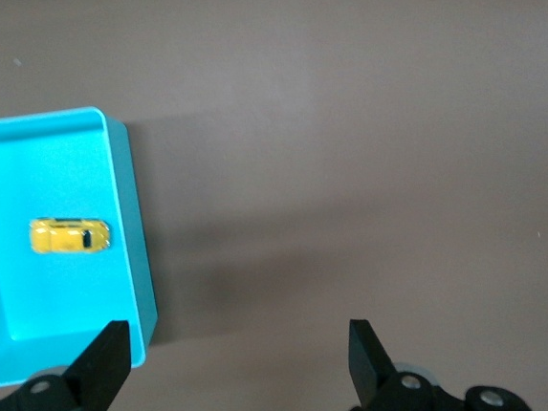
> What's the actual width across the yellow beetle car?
about 4.5 centimeters
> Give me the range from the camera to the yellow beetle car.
about 48.9 centimeters
